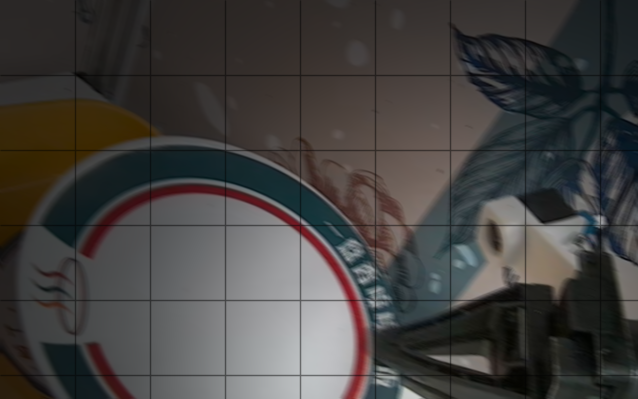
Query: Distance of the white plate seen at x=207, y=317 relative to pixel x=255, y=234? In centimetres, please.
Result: 5.6
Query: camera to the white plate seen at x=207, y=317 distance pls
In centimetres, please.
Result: 25.3
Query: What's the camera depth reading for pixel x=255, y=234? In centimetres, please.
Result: 29.4
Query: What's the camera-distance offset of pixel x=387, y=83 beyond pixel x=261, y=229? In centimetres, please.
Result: 28.3
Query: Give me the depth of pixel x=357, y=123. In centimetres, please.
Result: 60.5
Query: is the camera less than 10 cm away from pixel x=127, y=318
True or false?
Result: false
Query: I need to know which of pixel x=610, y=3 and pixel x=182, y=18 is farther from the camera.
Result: pixel x=182, y=18
